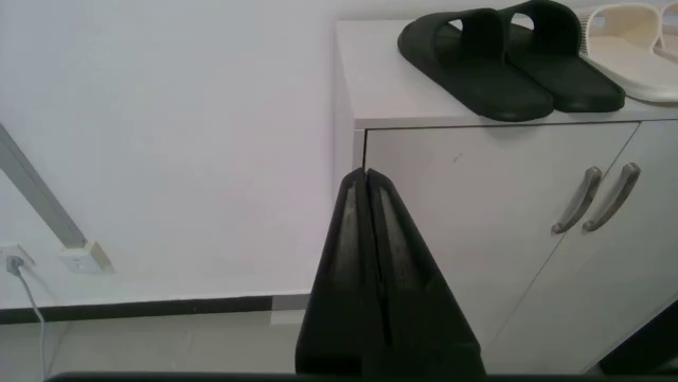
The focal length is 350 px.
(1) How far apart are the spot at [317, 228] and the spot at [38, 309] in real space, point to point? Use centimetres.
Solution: 64.6
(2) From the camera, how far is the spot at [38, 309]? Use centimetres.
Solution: 74.3
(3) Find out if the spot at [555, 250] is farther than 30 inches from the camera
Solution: nope
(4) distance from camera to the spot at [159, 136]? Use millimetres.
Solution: 499
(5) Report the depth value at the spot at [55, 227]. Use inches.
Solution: 22.9
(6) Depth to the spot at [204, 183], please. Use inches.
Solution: 21.9
